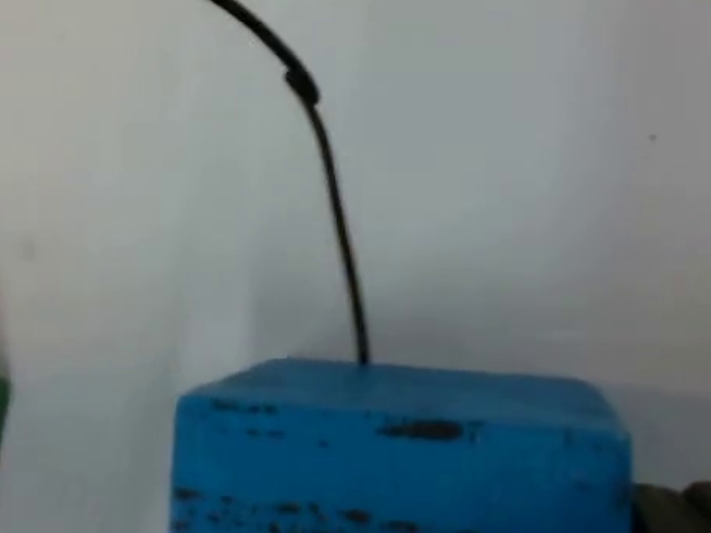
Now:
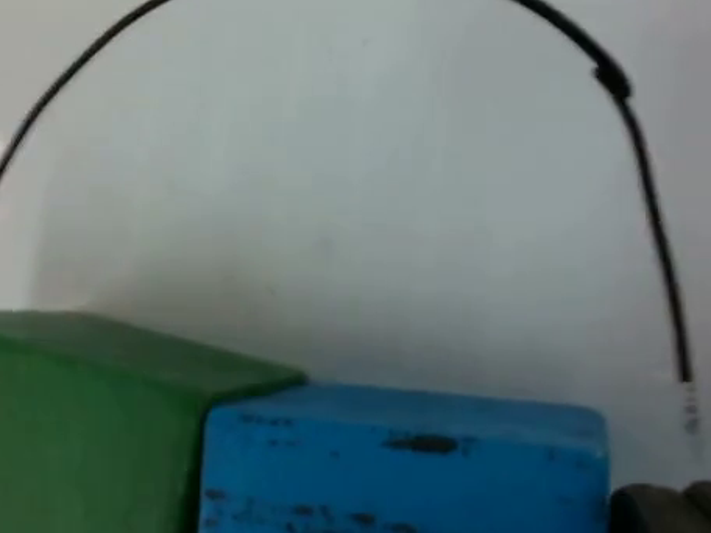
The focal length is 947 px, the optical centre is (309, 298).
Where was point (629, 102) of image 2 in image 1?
[317, 106]
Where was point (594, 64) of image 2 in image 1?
[287, 68]
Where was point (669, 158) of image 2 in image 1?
[355, 163]
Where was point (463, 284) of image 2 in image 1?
[163, 287]
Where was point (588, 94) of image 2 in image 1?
[281, 97]
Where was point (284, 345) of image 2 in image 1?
out of view
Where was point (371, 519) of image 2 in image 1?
moved
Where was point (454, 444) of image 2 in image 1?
moved
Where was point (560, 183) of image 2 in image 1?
[254, 186]
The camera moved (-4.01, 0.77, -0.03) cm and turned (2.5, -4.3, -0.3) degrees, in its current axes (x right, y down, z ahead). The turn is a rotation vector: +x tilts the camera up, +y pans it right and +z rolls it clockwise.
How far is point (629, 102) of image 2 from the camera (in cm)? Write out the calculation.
In image 1: (317, 106)
Lens distortion: small
Corrected for the turn = (317, 106) rotated by (-2.5, 4.3, 0.3) degrees = (389, 148)
Shift in x = 389 − 629 = -240 px
Pixels from centre = 389 − 309 = 80 px
Depth = (focal length × move right − pixels from centre × move ahead) / shift = (947 × (-4.01) − 80 × (-0.03)) / (-240) = (-3797.47 − (-2.4)) / (-240) = -3795.07 / (-240) = 15.8 cm
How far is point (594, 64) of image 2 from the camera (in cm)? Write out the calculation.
In image 1: (287, 68)
Lens distortion: small
Corrected for the turn = (287, 68) rotated by (-2.5, 4.3, 0.3) degrees = (359, 111)
Shift in x = 359 − 594 = -235 px
Pixels from centre = 359 − 309 = 50 px
Depth = (focal length × move right − pixels from centre × move ahead) / shift = (947 × (-4.01) − 50 × (-0.03)) / (-235) = (-3797.47 − (-1.5)) / (-235) = -3795.97 / (-235) = 16.2 cm
